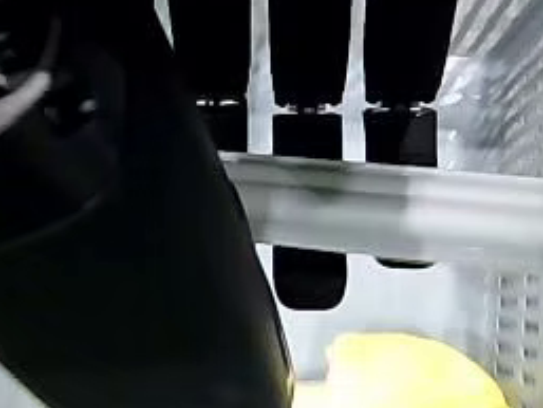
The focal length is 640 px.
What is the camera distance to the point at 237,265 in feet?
0.270

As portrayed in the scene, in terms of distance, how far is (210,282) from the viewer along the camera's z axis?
7.8 cm

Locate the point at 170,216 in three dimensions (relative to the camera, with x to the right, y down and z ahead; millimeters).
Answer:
(-11, 1, 70)

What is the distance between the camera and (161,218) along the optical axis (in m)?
0.069

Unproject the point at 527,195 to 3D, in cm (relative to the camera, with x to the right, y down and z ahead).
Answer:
(4.7, -0.2, 11.8)

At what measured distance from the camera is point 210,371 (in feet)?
0.278

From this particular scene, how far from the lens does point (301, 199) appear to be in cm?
11.5

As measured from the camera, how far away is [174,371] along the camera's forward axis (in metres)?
0.082

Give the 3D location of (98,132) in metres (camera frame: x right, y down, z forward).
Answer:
(-0.017, -0.007, 0.060)

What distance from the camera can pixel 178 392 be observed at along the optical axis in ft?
0.278

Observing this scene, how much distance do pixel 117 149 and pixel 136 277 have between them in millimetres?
16

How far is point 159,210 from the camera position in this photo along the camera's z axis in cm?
6.8

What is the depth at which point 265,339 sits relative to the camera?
92 millimetres
